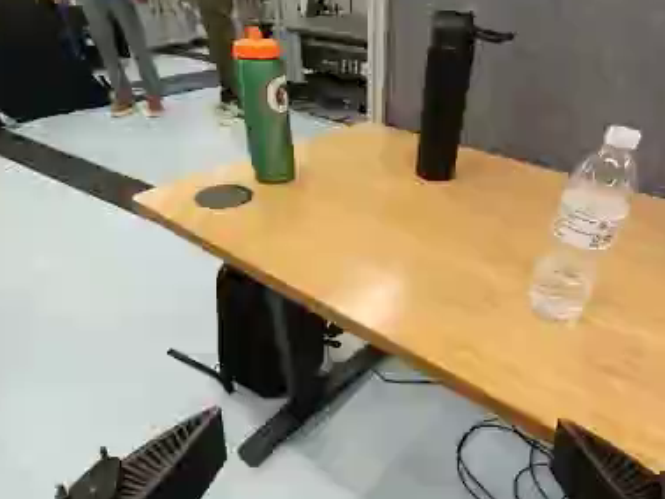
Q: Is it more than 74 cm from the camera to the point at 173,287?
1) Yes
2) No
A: 1) Yes
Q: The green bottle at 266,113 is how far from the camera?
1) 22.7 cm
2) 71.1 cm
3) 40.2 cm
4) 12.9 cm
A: 2) 71.1 cm
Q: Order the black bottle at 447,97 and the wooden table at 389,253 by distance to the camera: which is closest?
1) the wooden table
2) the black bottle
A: 1) the wooden table
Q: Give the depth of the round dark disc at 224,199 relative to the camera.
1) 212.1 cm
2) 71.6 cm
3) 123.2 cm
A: 2) 71.6 cm
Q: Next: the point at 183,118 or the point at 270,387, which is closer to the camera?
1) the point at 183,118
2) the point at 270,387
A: 2) the point at 270,387
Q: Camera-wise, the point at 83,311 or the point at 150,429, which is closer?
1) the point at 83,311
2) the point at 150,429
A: 2) the point at 150,429
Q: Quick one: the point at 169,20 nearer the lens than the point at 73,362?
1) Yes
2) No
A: 2) No
